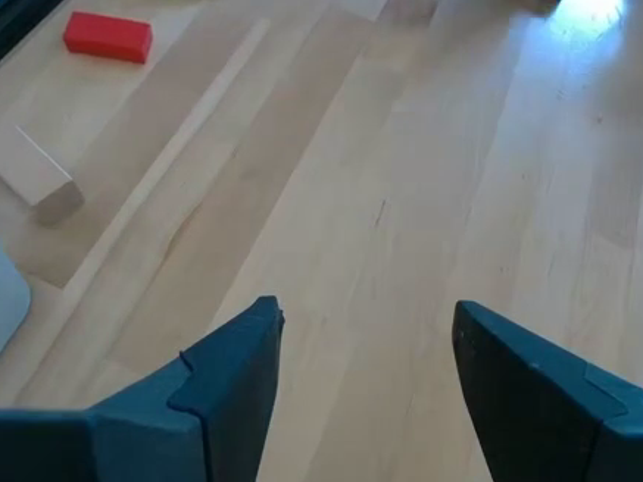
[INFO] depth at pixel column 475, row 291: 354 millimetres
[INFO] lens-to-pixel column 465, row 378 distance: 97 millimetres
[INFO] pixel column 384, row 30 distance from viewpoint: 452 millimetres
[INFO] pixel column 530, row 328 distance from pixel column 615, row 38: 365 millimetres
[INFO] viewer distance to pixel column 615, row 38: 509 millimetres
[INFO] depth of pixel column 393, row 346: 326 millimetres
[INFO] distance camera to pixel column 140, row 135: 360 millimetres
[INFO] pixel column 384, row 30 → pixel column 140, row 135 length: 249 millimetres
